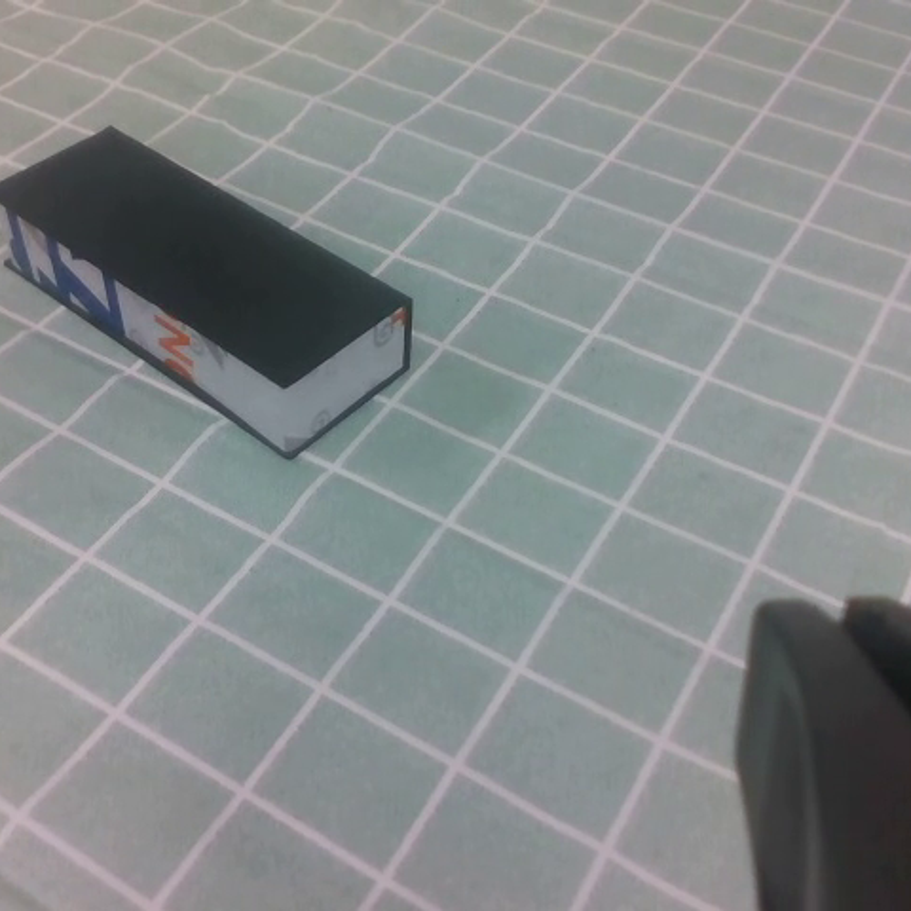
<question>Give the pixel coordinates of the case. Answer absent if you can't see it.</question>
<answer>(200, 285)</answer>
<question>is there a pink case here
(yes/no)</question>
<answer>No.</answer>
